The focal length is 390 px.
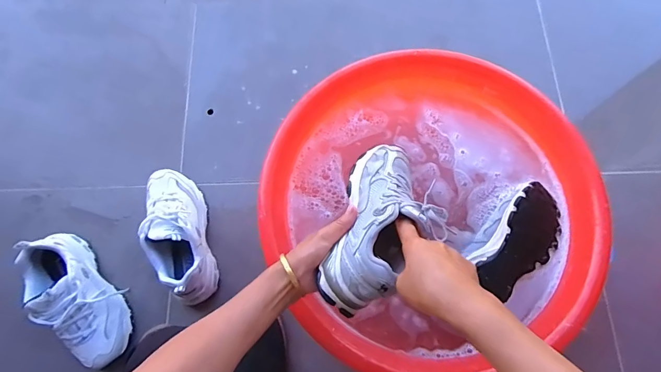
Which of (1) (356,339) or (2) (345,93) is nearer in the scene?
(1) (356,339)

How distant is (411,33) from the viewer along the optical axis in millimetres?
849

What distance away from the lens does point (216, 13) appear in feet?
2.913

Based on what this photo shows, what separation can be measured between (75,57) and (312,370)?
0.840 meters

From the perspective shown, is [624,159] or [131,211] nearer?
[131,211]

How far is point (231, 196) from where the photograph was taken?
790 mm

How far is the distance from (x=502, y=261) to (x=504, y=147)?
21.5 centimetres

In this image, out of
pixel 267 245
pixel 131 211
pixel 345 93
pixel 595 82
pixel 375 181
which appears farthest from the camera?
pixel 595 82

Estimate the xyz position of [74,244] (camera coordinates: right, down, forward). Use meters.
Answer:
(-0.452, 0.103, 0.684)

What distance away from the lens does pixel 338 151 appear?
683mm

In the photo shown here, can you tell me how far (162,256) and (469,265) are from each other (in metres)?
0.508

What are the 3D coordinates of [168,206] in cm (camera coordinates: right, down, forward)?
(-28.3, 3.5, 67.7)

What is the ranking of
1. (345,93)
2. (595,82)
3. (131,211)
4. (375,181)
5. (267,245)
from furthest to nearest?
(595,82) → (131,211) → (345,93) → (267,245) → (375,181)

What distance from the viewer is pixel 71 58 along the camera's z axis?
87.1 cm

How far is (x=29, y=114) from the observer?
0.848 meters

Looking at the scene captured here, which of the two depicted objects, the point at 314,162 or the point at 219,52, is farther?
the point at 219,52

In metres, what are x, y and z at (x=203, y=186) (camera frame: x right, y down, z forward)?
(-0.253, 0.002, 0.770)

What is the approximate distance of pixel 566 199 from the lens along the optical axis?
0.636m

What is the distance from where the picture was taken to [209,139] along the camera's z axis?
31.07 inches

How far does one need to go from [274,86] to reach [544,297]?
2.093 ft

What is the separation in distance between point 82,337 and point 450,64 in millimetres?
756

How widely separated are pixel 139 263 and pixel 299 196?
339mm

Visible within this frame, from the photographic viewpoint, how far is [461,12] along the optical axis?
85.8 centimetres
